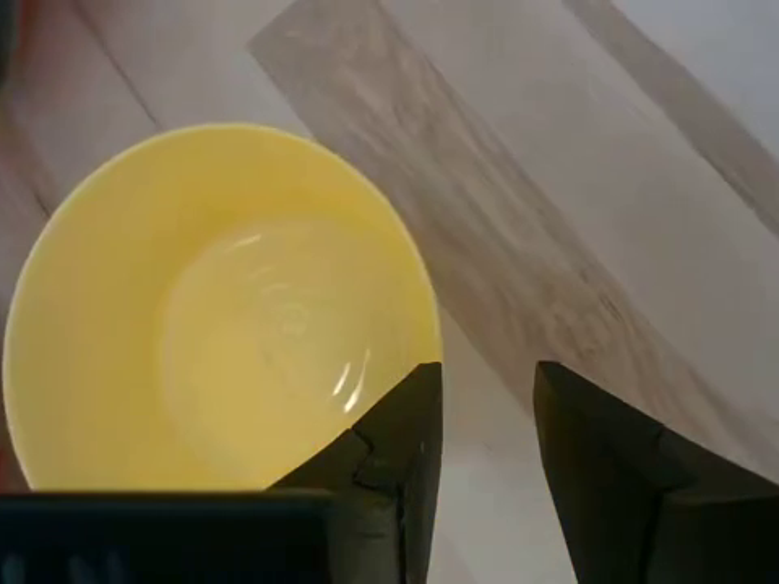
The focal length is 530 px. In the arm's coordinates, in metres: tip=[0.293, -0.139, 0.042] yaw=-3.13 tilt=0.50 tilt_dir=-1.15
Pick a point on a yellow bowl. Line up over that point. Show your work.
Yellow bowl: at (223, 317)
Where the gripper would land: (517, 377)
Offset right in the image: about -0.090 m
Offset up in the image: about 0.019 m
Image right, in the arm's axes = (cos(yaw), sin(yaw)) = (cos(-3.13), sin(-3.13)) = (-1.000, -0.012)
Image up, in the arm's axes = (-sin(yaw), cos(yaw)) = (0.012, -1.000)
Move = offset right * image right + offset up * image up = -0.090 * (-1.000, -0.012) + 0.019 * (0.012, -1.000) = (0.090, -0.018) m
Goal = tip + move = (0.293, -0.139) + (0.090, -0.018) = (0.383, -0.157) m
Length of the move = sqrt(0.090^2 + (-0.018)^2) = 0.092 m
Lined up before moving (within 0.02 m)? 0.092 >= 0.02, so no
